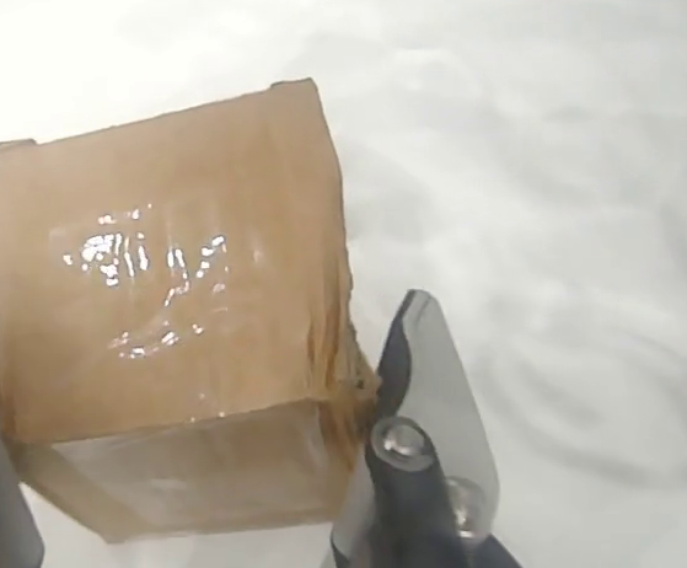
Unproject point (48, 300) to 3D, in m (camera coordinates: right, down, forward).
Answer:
(-0.055, 0.003, 0.103)

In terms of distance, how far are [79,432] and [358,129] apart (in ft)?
0.61

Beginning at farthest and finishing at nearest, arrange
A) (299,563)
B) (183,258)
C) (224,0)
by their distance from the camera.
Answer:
(224,0)
(299,563)
(183,258)

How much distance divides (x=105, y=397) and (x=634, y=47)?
0.26 metres

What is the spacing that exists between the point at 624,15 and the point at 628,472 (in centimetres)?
19.8

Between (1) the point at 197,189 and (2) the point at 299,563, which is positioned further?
(2) the point at 299,563

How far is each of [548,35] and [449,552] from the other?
24.8 centimetres

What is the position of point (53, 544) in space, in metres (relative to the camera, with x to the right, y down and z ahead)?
(-0.084, 0.078, 0.158)

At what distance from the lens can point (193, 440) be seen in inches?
4.08

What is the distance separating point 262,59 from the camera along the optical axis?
11.04 inches

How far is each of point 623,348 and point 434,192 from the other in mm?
79

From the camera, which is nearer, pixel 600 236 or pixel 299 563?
pixel 299 563

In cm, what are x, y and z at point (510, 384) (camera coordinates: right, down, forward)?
(4.7, 2.9, 18.6)

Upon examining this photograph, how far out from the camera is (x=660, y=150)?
23.4cm

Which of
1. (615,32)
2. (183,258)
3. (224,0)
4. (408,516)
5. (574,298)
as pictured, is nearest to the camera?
(408,516)

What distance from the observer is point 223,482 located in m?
0.12

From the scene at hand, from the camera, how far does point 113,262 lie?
10.5 centimetres

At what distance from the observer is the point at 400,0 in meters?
0.30

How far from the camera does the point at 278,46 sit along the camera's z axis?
0.28m

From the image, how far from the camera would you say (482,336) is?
0.20 m

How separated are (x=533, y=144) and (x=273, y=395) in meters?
0.17

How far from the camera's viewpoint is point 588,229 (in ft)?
0.71

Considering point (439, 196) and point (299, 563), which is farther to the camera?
point (439, 196)
